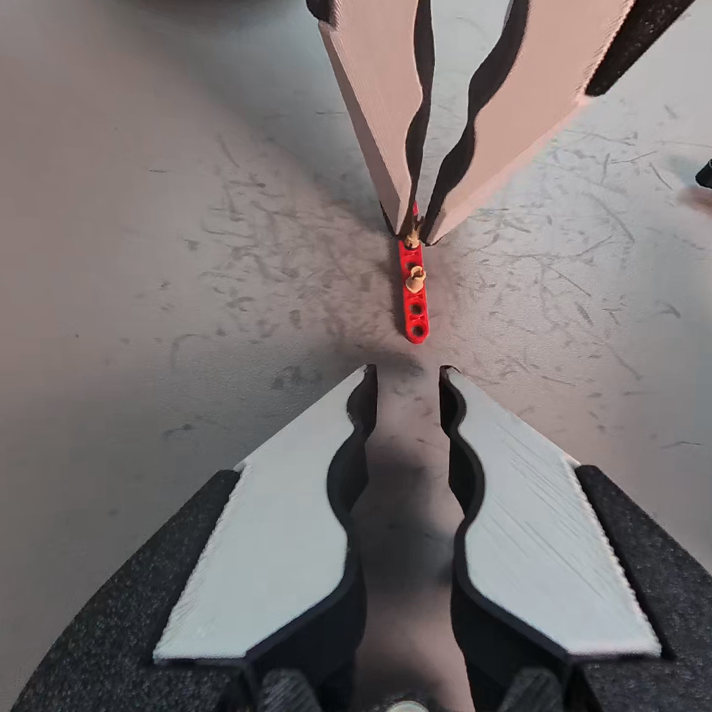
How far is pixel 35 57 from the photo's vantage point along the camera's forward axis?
0.633ft

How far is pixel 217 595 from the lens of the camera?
69 mm

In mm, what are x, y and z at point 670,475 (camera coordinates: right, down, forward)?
(110, 43, 152)

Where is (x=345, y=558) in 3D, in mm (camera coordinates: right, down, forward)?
(-1, 32, 73)

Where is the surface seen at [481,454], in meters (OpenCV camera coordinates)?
(0.026, 0.021, 0.095)

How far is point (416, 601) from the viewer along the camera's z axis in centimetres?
13.3

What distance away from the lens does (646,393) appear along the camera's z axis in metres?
0.163

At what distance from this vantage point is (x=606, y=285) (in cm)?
17.8

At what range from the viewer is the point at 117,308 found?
16.2 centimetres

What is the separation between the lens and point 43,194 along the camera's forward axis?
17.4 centimetres

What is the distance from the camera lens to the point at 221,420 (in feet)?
0.495

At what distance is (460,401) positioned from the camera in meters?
0.115

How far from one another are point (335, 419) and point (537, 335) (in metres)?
0.094

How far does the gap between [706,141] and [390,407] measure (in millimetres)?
187
